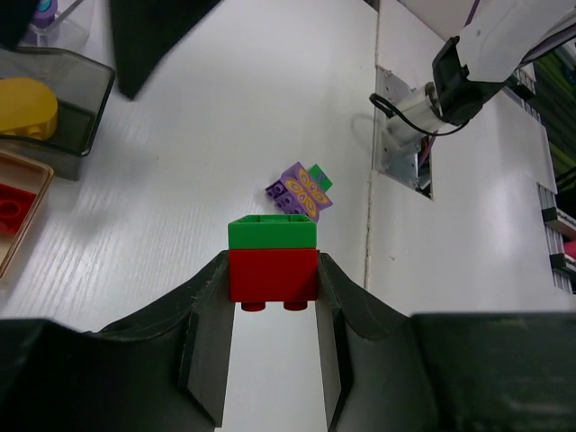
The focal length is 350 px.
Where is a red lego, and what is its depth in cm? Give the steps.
Position in the image: (265, 274)
Endpoints: (273, 250), (274, 301)
Size in the image = √((274 - 273)² + (301 - 250)²) = 51 px
Actual size ≈ 1.9 cm
Distance from the camera = focal length × actual size / size in the image = 350 × 1.9 / 51 = 13.0 cm
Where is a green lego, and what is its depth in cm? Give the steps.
Position in the image: (258, 231)
Endpoints: (228, 231), (316, 231)
Size in the image = 316 - 228 = 88 px
Actual size ≈ 3.1 cm
Distance from the camera = focal length × actual size / size in the image = 350 × 3.1 / 88 = 12.3 cm
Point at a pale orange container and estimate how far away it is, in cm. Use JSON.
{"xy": [24, 175], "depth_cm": 24.3}
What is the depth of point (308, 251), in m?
0.127
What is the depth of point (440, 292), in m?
0.506
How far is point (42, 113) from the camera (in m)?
0.264
